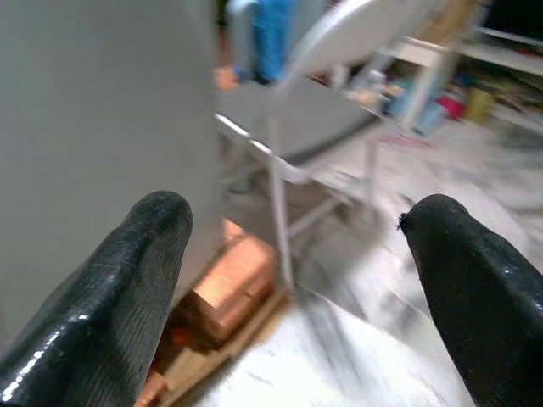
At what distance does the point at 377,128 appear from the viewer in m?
0.893

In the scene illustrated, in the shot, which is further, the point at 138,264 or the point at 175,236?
the point at 175,236

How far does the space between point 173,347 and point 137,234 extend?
32.68 inches

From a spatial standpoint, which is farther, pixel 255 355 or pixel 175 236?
pixel 255 355

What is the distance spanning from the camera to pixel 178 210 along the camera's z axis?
9.5cm

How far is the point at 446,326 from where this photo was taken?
0.280 feet

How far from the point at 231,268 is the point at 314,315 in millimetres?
288

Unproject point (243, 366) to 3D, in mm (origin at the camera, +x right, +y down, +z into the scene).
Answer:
(-66, 390, 800)

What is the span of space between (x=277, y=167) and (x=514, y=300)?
27.13 inches

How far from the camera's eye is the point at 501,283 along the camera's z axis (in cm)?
6.4

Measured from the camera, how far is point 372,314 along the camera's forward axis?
919 millimetres

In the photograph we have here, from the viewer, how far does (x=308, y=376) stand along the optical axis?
795 millimetres

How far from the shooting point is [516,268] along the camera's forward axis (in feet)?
0.213

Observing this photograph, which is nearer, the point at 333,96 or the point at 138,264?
the point at 138,264

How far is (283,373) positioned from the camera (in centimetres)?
79.6

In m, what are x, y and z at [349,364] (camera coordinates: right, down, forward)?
(0.186, 0.394, 0.822)

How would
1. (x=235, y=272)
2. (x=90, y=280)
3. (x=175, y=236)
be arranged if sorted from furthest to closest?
1. (x=235, y=272)
2. (x=175, y=236)
3. (x=90, y=280)

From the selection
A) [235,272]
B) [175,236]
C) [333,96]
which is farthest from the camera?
[333,96]

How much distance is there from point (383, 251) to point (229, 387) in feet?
1.960

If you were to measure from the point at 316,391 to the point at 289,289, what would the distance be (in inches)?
9.91

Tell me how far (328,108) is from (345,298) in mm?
514

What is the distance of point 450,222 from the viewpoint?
0.086m

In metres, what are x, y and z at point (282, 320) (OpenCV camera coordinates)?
(0.030, 0.313, 0.888)
